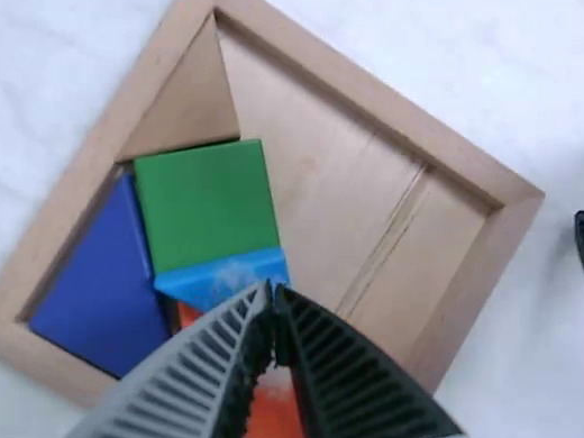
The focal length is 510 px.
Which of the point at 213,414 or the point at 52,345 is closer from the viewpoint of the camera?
the point at 213,414

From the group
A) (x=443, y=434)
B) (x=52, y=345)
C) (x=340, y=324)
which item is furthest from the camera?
(x=52, y=345)

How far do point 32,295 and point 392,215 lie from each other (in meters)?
0.10

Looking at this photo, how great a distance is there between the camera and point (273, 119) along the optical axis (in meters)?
0.14

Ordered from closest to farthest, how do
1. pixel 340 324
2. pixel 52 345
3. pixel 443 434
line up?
pixel 443 434, pixel 340 324, pixel 52 345

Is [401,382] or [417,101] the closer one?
[401,382]

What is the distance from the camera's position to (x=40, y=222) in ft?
0.42

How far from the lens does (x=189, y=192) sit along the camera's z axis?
13.0cm

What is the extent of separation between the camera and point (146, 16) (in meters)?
0.13

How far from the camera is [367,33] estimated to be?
0.453 feet

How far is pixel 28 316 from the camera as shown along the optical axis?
131 mm

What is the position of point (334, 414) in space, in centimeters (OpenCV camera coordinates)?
(0.7, 3.4, 8.9)

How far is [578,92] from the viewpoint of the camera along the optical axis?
0.15m

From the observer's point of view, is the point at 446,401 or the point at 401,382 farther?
the point at 446,401

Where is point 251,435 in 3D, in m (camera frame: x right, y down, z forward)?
(-0.011, 0.058, 0.139)

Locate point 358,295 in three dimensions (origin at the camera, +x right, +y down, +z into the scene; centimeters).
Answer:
(1.8, 2.1, 14.2)

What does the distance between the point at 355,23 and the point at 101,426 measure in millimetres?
112

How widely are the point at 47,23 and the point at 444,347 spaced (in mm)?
135

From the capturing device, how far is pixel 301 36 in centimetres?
13.1

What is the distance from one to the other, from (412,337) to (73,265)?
0.304ft

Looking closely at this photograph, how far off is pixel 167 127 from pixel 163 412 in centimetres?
6.9

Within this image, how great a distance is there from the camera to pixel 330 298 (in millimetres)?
141

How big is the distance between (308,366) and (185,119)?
0.223ft
